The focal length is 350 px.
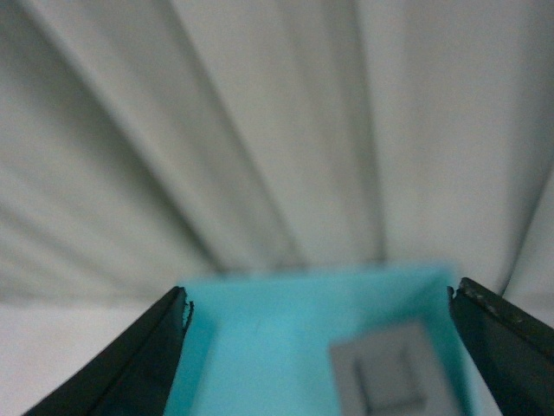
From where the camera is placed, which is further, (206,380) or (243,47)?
(206,380)

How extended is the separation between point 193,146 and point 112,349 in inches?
7.99

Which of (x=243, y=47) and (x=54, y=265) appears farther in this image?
(x=54, y=265)

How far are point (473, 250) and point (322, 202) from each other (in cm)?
15.1

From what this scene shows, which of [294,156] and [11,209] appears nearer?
[294,156]

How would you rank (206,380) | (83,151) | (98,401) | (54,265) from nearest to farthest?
(98,401) → (83,151) → (206,380) → (54,265)

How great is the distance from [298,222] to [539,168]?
0.583 ft

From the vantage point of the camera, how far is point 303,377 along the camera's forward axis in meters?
0.39

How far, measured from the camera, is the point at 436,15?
0.524ft

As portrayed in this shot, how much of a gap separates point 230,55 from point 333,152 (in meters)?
0.10

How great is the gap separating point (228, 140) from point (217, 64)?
0.254 feet

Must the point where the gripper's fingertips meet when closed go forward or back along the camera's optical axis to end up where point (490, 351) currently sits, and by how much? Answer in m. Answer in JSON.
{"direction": "back", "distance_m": 0.017}

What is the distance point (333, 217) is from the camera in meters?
0.29

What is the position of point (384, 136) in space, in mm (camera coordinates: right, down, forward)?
(65, -46, 210)

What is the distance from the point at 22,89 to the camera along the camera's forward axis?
0.25 m

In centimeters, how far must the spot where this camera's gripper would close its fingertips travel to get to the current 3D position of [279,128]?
14.4

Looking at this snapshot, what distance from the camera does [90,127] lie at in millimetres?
284

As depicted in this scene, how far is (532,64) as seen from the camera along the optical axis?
7.13 inches

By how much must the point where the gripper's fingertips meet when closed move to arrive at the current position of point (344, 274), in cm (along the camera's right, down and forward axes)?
(6.0, 4.0, 24.6)

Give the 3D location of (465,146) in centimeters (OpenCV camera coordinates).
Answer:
(12.1, -4.2, 22.1)

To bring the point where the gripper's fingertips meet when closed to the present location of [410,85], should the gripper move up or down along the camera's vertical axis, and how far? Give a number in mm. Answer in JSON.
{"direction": "up", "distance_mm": 91}

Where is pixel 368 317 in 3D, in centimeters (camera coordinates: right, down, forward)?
(10.5, 12.2, 39.7)

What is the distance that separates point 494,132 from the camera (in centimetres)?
21.2

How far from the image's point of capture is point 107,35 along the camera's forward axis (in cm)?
19.8

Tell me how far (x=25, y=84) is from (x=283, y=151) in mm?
194

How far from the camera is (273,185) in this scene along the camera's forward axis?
0.27m

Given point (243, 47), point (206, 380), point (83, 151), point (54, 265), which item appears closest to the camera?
point (243, 47)
